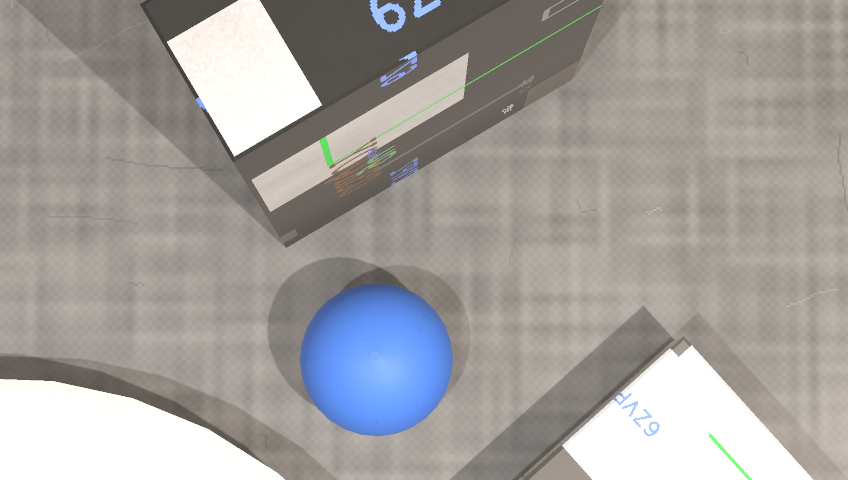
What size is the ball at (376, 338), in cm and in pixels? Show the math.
Actual size: about 3.9 cm
Opposite edges: (376, 283), (376, 435)
Size in the image = 435 - 283 = 152 px
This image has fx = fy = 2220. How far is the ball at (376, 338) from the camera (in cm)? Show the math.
Distance from the camera = focal length * actual size / size in the image = 2220 * 3.9 / 152 = 57.0 cm
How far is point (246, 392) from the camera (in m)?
0.596
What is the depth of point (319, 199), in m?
0.547
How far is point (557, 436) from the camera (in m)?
0.595
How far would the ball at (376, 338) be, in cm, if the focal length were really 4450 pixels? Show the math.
Distance from the camera = focal length * actual size / size in the image = 4450 * 3.9 / 152 = 114.2 cm
